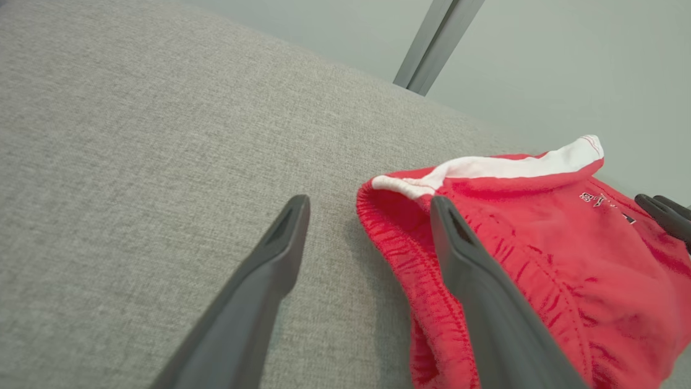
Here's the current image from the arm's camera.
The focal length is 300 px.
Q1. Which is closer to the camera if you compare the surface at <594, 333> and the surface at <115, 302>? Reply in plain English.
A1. In the comparison between the surface at <594, 333> and the surface at <115, 302>, the closer to the camera is the surface at <115, 302>.

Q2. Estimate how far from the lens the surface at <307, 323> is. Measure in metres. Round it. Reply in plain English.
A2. The image puts the surface at <307, 323> at a depth of 0.12 meters.

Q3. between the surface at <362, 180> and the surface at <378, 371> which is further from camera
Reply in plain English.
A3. Seen from the camera, of the surface at <362, 180> and the surface at <378, 371> the further one is the surface at <362, 180>.

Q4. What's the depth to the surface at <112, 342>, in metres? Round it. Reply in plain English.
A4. The image puts the surface at <112, 342> at a depth of 0.09 meters.

